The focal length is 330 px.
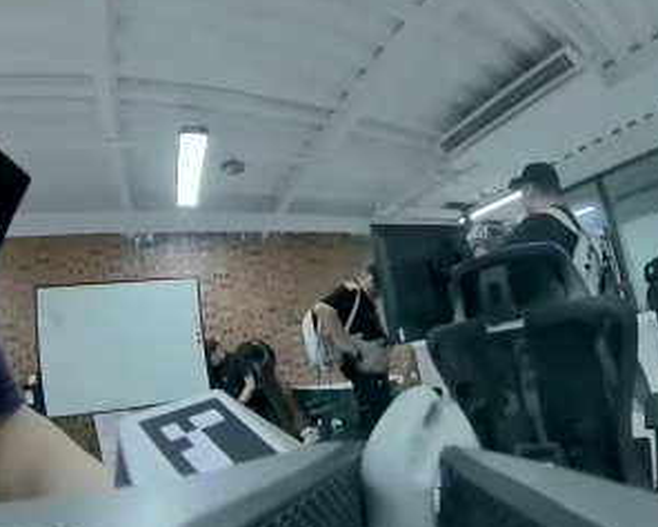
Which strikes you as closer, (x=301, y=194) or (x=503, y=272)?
(x=503, y=272)

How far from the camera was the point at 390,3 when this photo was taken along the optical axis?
1.73 meters

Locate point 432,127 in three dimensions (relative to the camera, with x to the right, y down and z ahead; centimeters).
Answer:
(100.6, -138.8, 314.1)

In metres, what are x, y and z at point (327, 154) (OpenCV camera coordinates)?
(-0.029, -1.003, 3.045)

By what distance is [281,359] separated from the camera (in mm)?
3753

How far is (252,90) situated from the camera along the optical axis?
7.960 ft

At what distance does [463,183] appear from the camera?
4175 mm

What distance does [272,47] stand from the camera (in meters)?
2.04

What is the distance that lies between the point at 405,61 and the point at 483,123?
3.276 ft

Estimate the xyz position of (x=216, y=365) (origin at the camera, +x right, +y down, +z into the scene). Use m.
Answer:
(-1.026, 0.906, 2.974)

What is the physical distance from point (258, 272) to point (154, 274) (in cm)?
113.5

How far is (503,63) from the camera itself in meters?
2.23

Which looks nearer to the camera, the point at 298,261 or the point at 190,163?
the point at 190,163

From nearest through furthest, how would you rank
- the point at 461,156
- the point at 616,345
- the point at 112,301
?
the point at 616,345 < the point at 112,301 < the point at 461,156

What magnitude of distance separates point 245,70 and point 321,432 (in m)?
2.45

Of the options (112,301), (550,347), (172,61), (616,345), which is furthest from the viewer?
(112,301)

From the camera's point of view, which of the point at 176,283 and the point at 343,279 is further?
the point at 343,279

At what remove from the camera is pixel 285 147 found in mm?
3246

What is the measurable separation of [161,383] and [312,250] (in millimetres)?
2448

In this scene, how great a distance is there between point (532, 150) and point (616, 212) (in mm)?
1618

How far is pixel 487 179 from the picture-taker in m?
4.27

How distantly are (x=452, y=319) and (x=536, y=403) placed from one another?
122.4 cm

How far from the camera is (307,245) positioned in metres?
4.31
